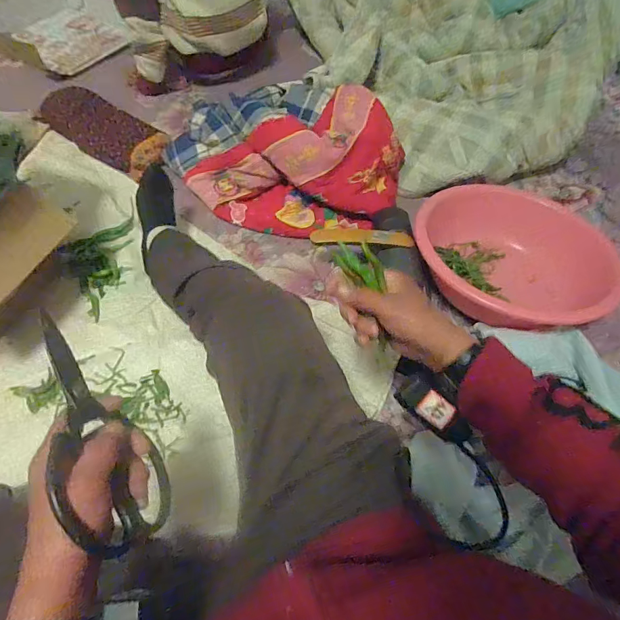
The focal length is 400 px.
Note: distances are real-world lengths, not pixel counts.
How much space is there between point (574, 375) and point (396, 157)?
496 millimetres

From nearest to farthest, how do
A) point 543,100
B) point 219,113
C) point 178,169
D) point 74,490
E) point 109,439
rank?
point 74,490
point 109,439
point 219,113
point 178,169
point 543,100

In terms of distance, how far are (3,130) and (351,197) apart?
0.54 m

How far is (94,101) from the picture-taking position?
92.6cm

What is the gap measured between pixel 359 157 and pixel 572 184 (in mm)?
627

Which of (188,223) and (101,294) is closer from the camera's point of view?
(101,294)

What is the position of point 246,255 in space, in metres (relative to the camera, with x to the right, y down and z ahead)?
(-0.121, -0.103, 0.761)

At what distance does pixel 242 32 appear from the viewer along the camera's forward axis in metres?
1.02

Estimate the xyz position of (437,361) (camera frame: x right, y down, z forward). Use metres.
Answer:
(0.114, 0.046, 0.360)

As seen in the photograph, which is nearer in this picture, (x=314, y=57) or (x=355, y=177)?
(x=355, y=177)

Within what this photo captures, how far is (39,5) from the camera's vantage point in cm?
137.3

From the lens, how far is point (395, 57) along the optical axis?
106.5 cm

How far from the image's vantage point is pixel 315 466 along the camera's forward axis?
14.74 inches

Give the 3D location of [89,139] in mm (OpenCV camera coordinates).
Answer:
(-490, -378, 896)

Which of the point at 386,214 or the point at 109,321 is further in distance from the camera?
the point at 386,214

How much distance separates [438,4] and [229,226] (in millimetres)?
974

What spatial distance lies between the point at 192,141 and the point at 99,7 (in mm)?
837

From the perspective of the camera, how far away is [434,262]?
2.136ft

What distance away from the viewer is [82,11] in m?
1.23

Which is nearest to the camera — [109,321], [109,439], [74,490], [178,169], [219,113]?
[74,490]

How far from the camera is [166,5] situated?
933 mm

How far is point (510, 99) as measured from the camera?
41.19 inches

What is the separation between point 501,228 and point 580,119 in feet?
0.93
